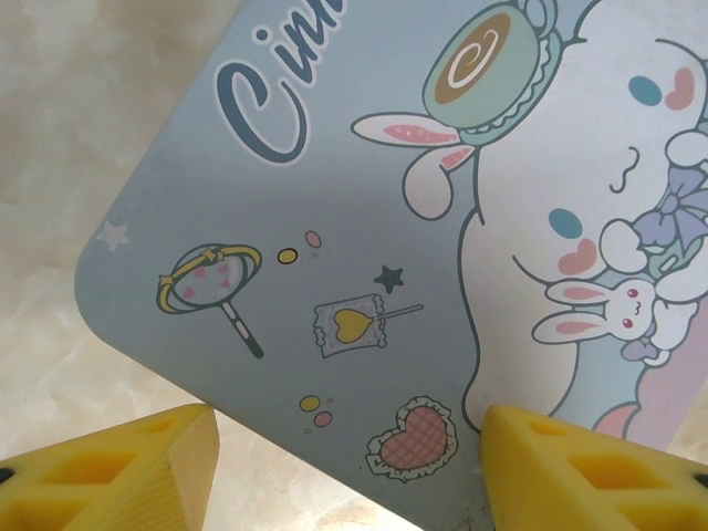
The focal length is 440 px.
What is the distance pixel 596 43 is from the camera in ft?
0.293

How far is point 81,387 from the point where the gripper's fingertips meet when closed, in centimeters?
11.7

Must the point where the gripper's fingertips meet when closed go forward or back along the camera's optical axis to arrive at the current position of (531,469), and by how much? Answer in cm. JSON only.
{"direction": "back", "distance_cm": 2.3}

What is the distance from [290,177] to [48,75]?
13.2 cm

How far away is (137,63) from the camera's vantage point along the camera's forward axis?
0.522ft

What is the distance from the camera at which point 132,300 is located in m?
0.084

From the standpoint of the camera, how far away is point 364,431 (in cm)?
8.8

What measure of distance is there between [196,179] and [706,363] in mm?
114

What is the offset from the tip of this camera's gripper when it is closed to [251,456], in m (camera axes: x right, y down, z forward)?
(-0.036, 0.035, 0.068)

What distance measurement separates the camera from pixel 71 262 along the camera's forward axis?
0.158 m

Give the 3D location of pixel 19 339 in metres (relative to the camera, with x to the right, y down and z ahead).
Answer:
(-0.119, 0.025, 0.157)

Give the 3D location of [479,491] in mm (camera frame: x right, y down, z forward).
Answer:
(28, 47, 91)

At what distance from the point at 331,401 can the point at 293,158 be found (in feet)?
0.159

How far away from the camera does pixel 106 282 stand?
8.3 cm

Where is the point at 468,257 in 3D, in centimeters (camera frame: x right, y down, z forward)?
(2.5, -0.2, 8.8)

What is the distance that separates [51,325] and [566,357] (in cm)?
16.8

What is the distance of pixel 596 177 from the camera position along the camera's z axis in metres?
0.090

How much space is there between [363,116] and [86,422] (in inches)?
5.88

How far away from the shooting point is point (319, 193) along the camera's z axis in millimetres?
86

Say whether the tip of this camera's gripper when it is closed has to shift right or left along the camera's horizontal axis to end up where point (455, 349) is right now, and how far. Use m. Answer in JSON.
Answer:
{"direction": "right", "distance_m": 0.021}

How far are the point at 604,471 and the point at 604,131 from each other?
0.066 meters

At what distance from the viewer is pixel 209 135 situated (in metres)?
0.085
